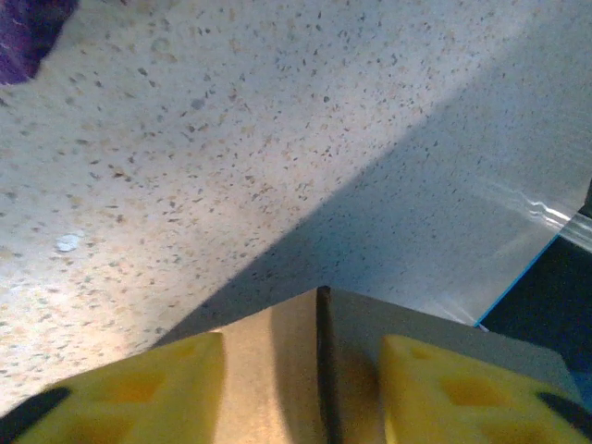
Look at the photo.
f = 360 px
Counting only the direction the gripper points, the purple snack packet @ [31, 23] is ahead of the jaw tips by 1.0 in.
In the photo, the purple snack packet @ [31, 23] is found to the left of the gripper.
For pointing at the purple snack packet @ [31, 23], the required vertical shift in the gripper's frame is up.
